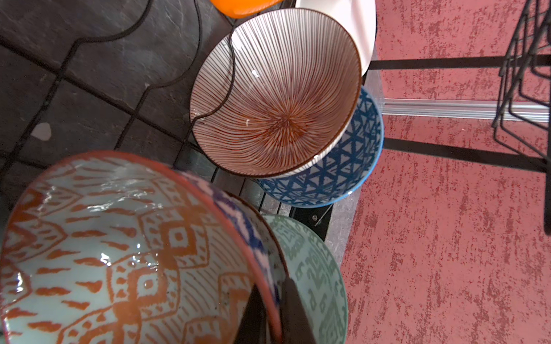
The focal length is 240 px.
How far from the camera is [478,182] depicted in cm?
59.7

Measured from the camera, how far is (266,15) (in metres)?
0.167

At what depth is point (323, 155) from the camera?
0.132 meters

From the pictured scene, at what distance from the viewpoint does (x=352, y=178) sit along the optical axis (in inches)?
7.49

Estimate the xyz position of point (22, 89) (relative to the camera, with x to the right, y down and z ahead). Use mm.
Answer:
(-117, -35, 108)

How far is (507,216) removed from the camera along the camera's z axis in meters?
0.549

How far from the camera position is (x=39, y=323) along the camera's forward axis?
0.106 metres

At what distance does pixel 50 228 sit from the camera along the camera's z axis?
101 millimetres

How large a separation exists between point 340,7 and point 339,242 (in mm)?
457

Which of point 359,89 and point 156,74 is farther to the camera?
point 156,74

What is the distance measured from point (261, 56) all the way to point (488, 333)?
64.4 cm

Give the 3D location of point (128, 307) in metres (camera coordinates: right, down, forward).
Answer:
(-0.076, 0.065, 0.128)

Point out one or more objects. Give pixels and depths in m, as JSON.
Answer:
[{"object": "red-patterned bowl", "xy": [122, 263], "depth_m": 0.128}]

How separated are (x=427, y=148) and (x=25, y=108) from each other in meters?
0.301

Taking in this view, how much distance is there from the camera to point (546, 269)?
495mm

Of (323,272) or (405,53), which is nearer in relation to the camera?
(323,272)

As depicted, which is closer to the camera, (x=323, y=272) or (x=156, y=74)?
(x=156, y=74)

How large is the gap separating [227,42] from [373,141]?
0.131 meters
